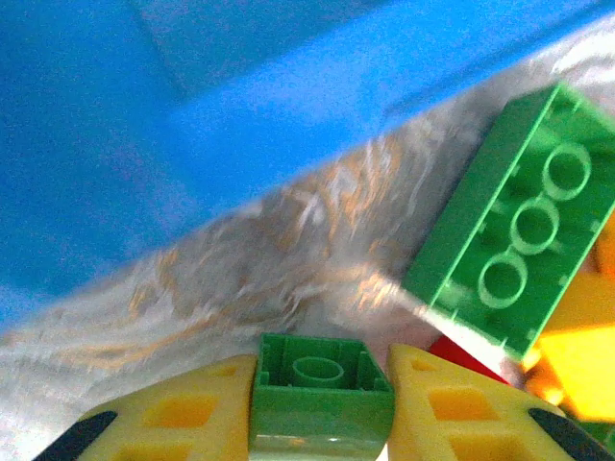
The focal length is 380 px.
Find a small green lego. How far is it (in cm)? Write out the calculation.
Location: (323, 399)
Opposite edges: (253, 397), (393, 398)
Apparent size = √((393 - 253)² + (398 - 397)²) = 140 px
Physical size ≈ 2.9 cm
Distance from the camera = focal length × physical size / apparent size = 380 × 2.9 / 140 = 7.9 cm
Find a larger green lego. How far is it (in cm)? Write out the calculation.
Location: (517, 228)
Opposite edges: (462, 322), (590, 104)
Apparent size = √((590 - 462)² + (322 - 104)²) = 253 px
Physical size ≈ 6.2 cm
Distance from the camera = focal length × physical size / apparent size = 380 × 6.2 / 253 = 9.3 cm
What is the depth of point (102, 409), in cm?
6.5
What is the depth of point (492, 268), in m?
0.101
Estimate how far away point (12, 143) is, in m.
0.088
